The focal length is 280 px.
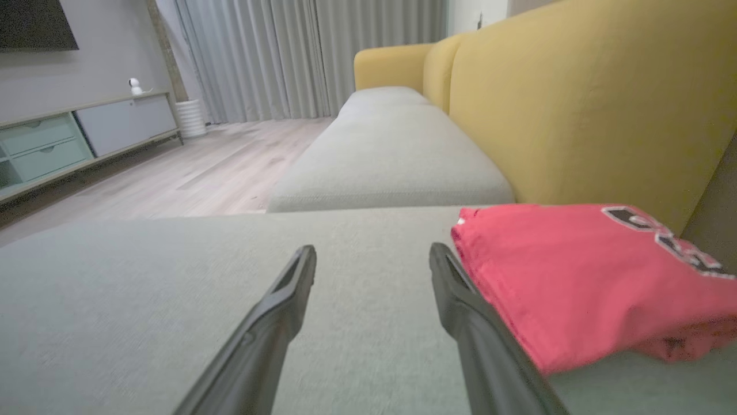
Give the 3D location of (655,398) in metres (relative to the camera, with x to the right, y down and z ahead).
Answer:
(0.189, 0.111, 0.175)

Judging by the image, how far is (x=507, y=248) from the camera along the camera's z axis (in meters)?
0.245

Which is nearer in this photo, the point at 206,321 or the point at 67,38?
the point at 206,321

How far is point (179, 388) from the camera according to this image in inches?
7.85

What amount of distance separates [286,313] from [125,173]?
2.763 meters

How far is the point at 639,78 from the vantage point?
1.352 ft

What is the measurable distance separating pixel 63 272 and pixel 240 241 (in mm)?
223

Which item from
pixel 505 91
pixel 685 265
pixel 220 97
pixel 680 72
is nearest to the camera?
pixel 685 265

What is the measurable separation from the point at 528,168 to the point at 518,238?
1.422 ft

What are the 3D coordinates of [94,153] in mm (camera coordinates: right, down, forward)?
(-1909, -536, 1901)

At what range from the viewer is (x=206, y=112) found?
368.7 centimetres

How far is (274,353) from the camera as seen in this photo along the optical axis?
7.0cm

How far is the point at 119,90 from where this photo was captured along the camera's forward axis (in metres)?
2.421

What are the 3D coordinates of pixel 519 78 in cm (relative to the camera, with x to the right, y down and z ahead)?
(34.4, -34.6, 63.6)

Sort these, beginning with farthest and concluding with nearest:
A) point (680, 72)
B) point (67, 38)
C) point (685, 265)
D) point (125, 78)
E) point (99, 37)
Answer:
1. point (125, 78)
2. point (99, 37)
3. point (67, 38)
4. point (680, 72)
5. point (685, 265)

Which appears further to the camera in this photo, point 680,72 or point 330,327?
point 680,72

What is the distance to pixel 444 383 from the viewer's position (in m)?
0.193

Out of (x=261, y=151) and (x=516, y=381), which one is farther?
(x=261, y=151)

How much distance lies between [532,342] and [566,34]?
0.560 metres

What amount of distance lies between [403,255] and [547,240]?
13.8 cm

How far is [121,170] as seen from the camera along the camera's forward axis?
2.198 meters

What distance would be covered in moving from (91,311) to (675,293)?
1.629 feet

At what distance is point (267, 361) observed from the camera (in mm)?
66
